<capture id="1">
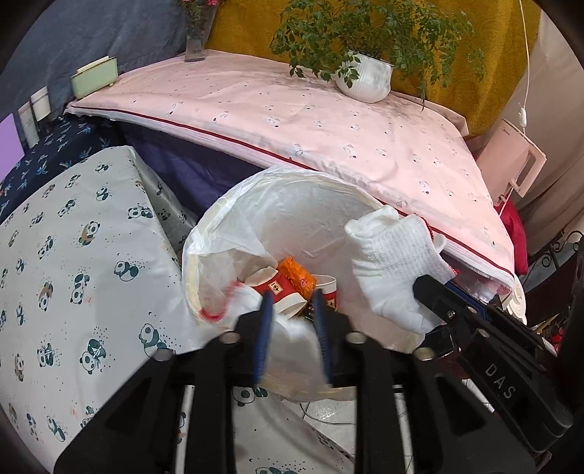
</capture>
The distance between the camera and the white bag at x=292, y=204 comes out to 30.2 cm.
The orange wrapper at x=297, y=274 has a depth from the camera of 36.5 cm.
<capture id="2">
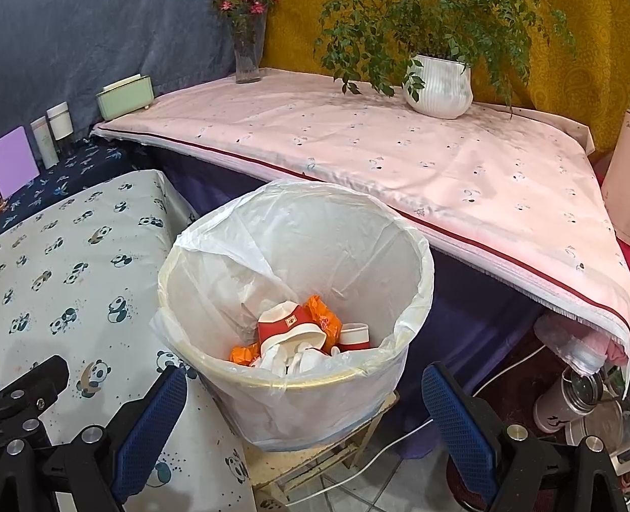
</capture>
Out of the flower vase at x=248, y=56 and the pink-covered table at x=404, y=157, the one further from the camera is the flower vase.
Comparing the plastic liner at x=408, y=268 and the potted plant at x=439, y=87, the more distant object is the potted plant.
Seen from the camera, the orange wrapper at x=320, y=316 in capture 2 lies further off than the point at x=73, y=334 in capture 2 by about 19.2 cm.
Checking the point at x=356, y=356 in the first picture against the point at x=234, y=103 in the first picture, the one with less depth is the point at x=356, y=356 in the first picture.
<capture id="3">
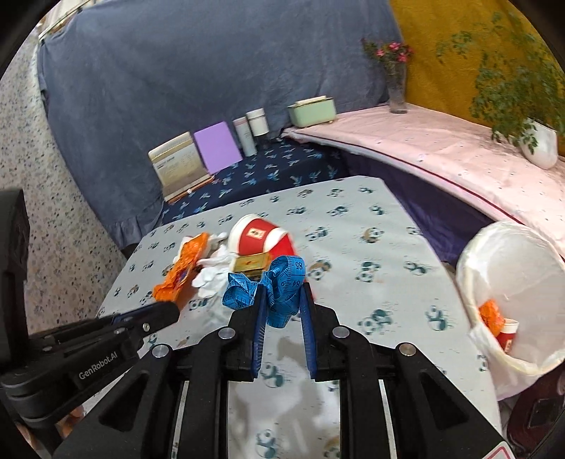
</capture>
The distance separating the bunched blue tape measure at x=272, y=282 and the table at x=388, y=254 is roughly 21.9 cm.
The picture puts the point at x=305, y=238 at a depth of 35.7 cm.
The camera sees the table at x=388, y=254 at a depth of 28.1 cm.
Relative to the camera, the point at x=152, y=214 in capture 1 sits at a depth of 23.7 cm.
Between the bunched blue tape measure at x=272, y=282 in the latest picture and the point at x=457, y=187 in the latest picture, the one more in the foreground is the bunched blue tape measure at x=272, y=282 in the latest picture.
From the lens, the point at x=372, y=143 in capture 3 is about 51.6 cm away.
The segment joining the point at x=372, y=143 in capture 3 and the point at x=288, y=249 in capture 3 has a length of 41.9 cm.
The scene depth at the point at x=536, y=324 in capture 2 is 37.5 cm.
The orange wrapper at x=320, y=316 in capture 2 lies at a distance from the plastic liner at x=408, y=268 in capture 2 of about 15.5 cm.
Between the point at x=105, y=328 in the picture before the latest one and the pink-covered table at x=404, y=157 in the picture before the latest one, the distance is 40.4 cm.
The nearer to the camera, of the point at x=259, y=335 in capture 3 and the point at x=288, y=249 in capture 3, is the point at x=259, y=335 in capture 3.
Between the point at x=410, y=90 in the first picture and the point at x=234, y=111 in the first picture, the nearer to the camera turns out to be the point at x=234, y=111 in the first picture.
